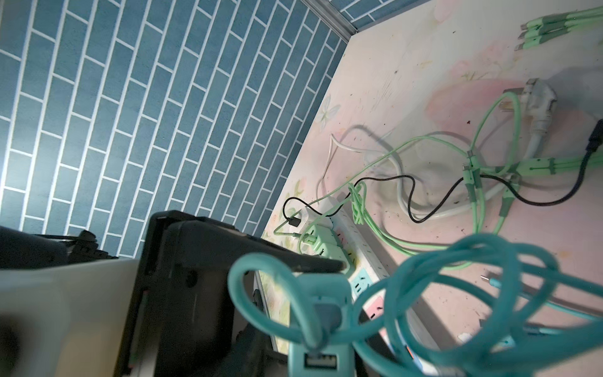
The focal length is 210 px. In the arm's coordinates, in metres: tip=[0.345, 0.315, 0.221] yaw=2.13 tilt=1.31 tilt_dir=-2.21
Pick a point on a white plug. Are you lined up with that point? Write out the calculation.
White plug: pixel (535, 101)
Where the gripper would land if it went straight down: (487, 342)
Gap right in the image ≈ 0.127 m
Gap up in the image ≈ 0.169 m
Image right, in the arm's axes = (cos(yaw), sin(yaw)) = (cos(2.13), sin(2.13)) = (-0.531, 0.848)
Image up, in the arm's axes = (-sin(yaw), cos(yaw)) = (-0.848, -0.531)
Move = gap right · image right + gap up · image up = 0.127 · (-0.531, 0.848) + 0.169 · (-0.848, -0.531) = (-0.211, 0.018) m
New position = tip + move = (0.345, 0.315) + (-0.211, 0.018) = (0.134, 0.333) m
Length of the move = √((-0.211)² + 0.018²) = 0.212 m
Lined up (within 0.02 m)? 0.212 ≥ 0.02, so no
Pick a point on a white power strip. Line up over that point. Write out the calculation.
White power strip: pixel (362, 261)
Where the gripper would land if it went straight down: (487, 342)
Gap right in the image ≈ -0.100 m
Gap up in the image ≈ 0.097 m
Image right, in the arm's axes = (cos(yaw), sin(yaw)) = (cos(2.13), sin(2.13)) = (-0.531, 0.848)
Image up, in the arm's axes = (-sin(yaw), cos(yaw)) = (-0.848, -0.531)
Move = gap right · image right + gap up · image up = -0.100 · (-0.531, 0.848) + 0.097 · (-0.848, -0.531) = (-0.029, -0.136) m
New position = tip + move = (0.345, 0.315) + (-0.029, -0.136) = (0.316, 0.179) m
Length of the move = √((-0.029)² + (-0.136)²) = 0.139 m
Lined up already (within 0.02 m)? 0.139 ≥ 0.02, so no
